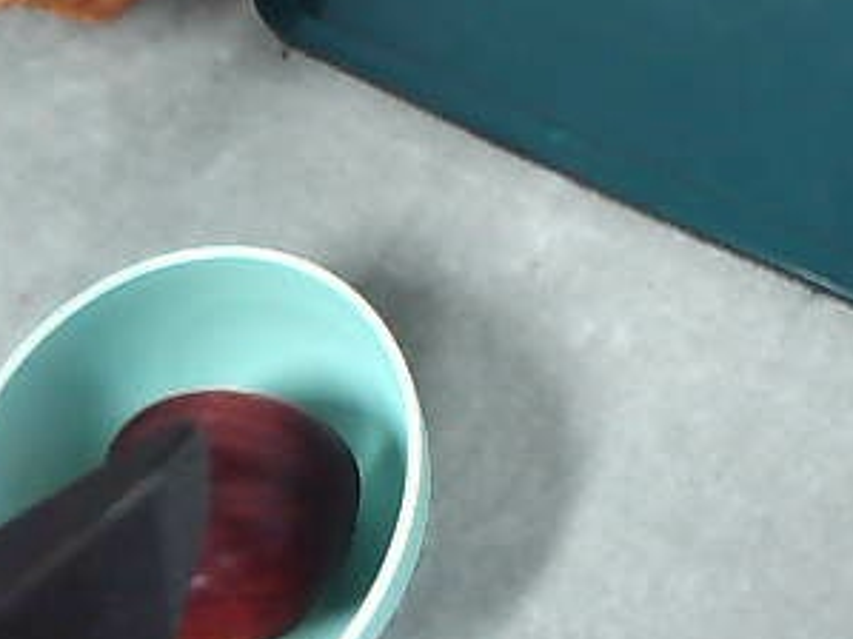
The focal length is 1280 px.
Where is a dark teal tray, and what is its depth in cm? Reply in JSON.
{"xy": [837, 27], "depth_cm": 38.5}
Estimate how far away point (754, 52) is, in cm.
38.7
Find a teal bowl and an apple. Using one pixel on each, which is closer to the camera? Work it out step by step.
Teal bowl: pixel (261, 320), depth ~ 35.8 cm
Apple: pixel (281, 469), depth ~ 31.1 cm
Comparison: 31.1 < 35.8
Answer: apple
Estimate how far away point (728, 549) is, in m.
0.326
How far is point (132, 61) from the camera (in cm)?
43.5
